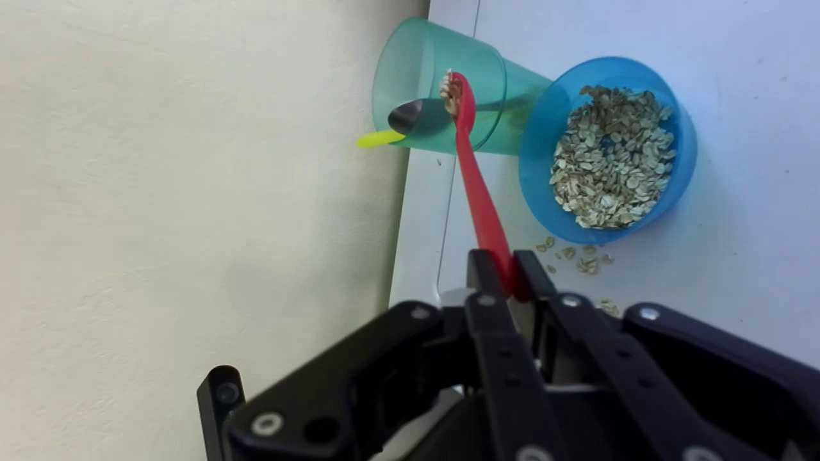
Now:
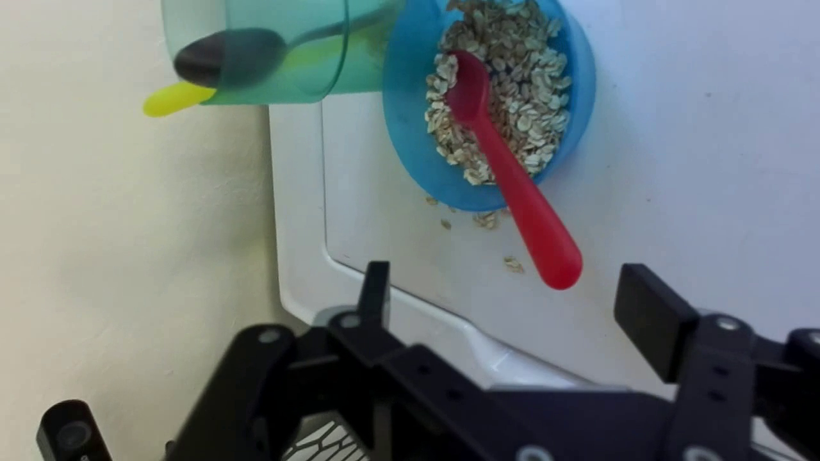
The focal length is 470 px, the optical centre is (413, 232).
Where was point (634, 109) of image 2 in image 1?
[727, 177]
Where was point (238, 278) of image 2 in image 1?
[351, 309]
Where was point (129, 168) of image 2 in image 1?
[293, 201]
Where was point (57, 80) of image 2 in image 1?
[264, 129]
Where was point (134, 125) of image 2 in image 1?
[305, 169]
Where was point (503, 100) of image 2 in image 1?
[617, 164]
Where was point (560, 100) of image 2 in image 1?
[665, 167]
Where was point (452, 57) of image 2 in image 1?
[577, 131]
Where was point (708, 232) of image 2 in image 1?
[790, 280]
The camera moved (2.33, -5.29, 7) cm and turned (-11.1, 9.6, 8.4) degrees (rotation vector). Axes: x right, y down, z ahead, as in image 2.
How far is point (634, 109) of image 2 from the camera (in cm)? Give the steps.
Match in image 1: (727, 177)
Lens distortion: small
Corrected for the turn = (727, 177) rotated by (11.1, -9.6, -8.4) degrees = (619, 52)
Shift in y = 52 - 109 = -57 px
Pixels from centre = 52 - 232 = -180 px
Depth = (focal length * move down - pixels from centre * move ahead) / shift = (470 * (-5.29) - (-180) * 7) / (-57) = (-2486.3 - (-1260)) / (-57) = -1226.3 / (-57) = 21.5 cm
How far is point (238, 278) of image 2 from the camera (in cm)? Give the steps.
Match in image 1: (351, 309)
Lens distortion: small
Corrected for the turn = (351, 309) rotated by (11.1, -9.6, -8.4) degrees = (276, 233)
Shift in y = 233 - 278 = -45 px
Pixels from centre = 233 - 232 = 1 px
Depth = (focal length * move down - pixels from centre * move ahead) / shift = (470 * (-5.29) - 1 * 7) / (-45) = (-2486.3 - 7) / (-45) = -2493.3 / (-45) = 55.4 cm
